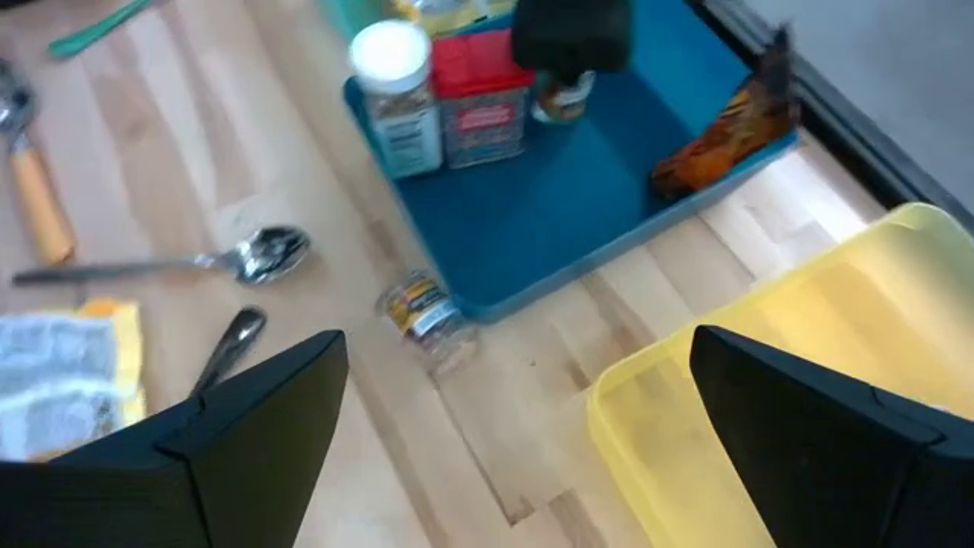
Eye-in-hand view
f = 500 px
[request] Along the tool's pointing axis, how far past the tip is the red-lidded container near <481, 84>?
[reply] 23.3 centimeters
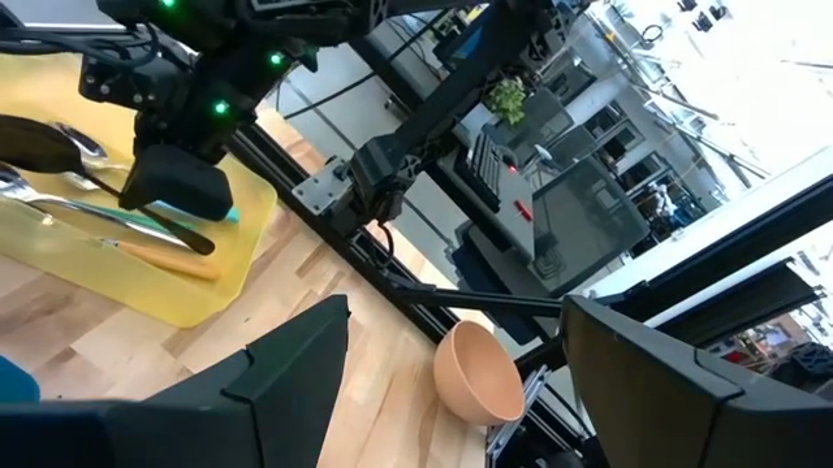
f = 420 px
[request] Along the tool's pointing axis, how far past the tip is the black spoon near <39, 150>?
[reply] 23.3 centimeters
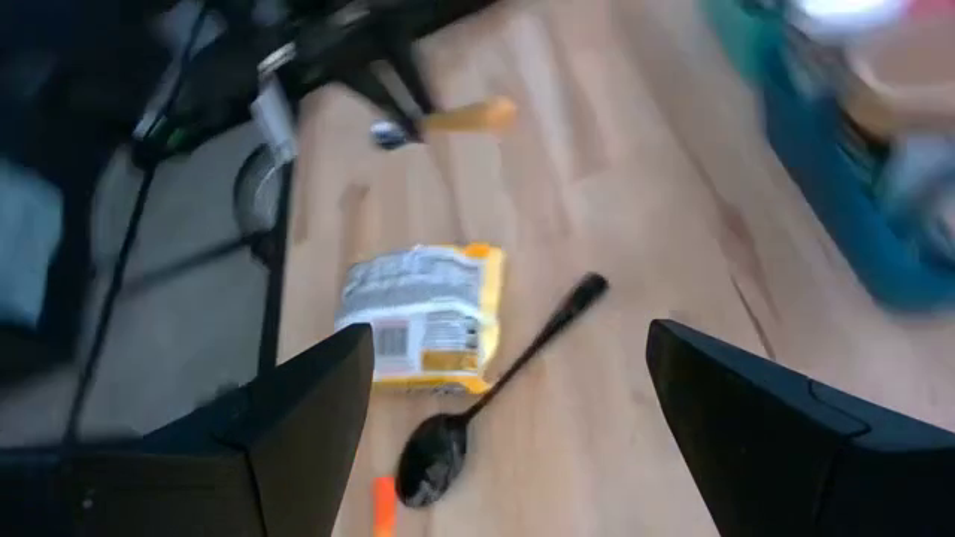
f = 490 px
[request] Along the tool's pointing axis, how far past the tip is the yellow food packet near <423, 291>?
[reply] 22.1 centimeters
